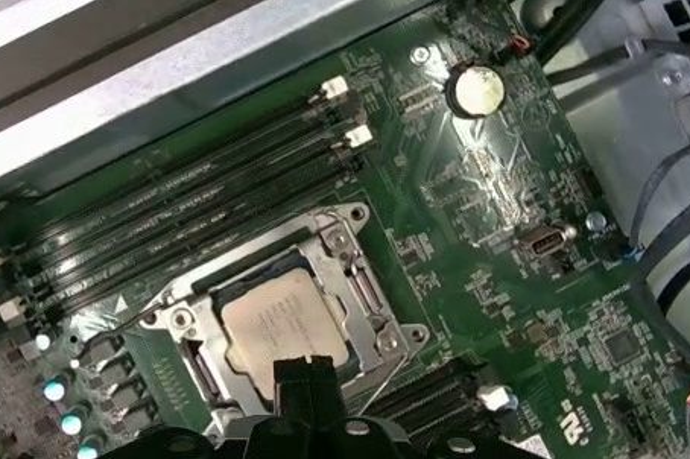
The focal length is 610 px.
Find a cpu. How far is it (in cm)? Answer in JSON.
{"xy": [281, 329], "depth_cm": 23.7}
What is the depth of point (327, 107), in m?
0.244
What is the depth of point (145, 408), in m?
0.239
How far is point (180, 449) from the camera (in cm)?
10.6
